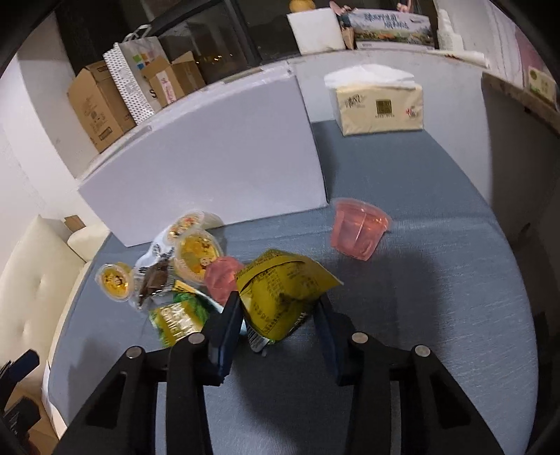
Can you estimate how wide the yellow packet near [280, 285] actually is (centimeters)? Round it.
Close to 5 centimeters.
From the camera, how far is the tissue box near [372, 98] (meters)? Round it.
0.22 meters or so.
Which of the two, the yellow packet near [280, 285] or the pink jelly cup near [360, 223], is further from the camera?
The farther one is the pink jelly cup.
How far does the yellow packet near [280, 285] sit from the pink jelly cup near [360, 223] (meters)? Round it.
My estimate is 0.07 meters.
